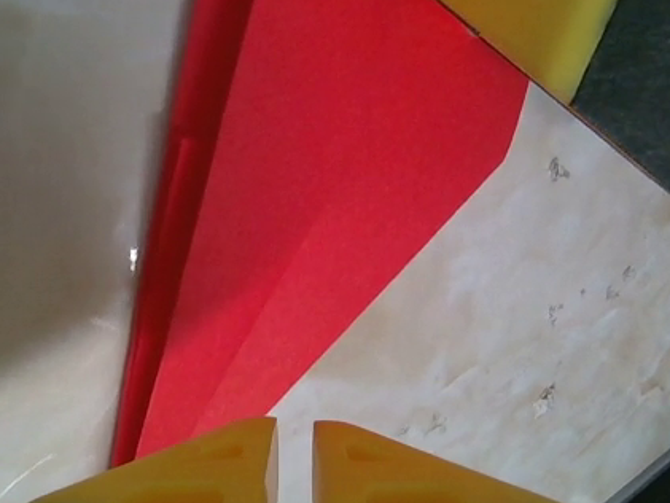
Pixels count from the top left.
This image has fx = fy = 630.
greater camera distance (the spot at pixel column 525, row 284, the spot at pixel column 250, row 234) ... the spot at pixel column 525, row 284
the spot at pixel column 379, row 185 camera range ... 13.4 cm
point-to-point distance the spot at pixel column 451, row 492–the spot at pixel column 250, row 234 ... 6.0 cm
3D dist the spot at pixel column 295, row 217 to the spot at pixel column 525, row 284 ... 9.8 cm
